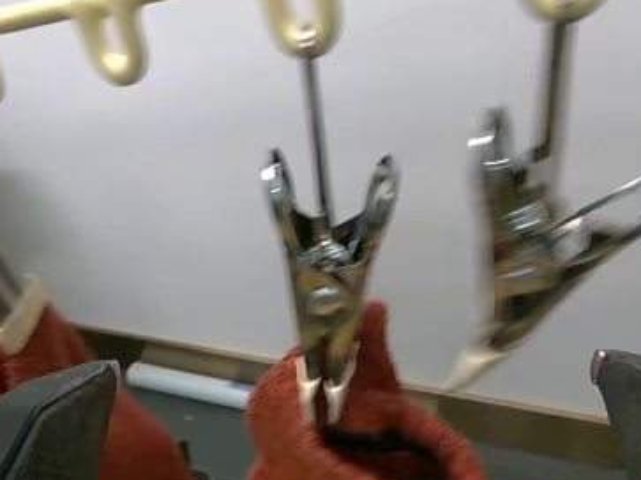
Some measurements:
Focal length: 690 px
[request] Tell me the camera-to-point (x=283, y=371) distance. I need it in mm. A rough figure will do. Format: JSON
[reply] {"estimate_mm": 190}
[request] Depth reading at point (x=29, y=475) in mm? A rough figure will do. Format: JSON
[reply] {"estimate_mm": 69}
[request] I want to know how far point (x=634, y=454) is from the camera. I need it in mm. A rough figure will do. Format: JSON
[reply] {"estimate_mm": 93}
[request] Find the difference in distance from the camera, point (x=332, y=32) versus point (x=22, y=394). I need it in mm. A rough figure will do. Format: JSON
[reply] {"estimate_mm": 52}
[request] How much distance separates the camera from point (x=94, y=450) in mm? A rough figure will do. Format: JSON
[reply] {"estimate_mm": 87}
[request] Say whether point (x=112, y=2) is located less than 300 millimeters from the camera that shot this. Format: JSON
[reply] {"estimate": true}
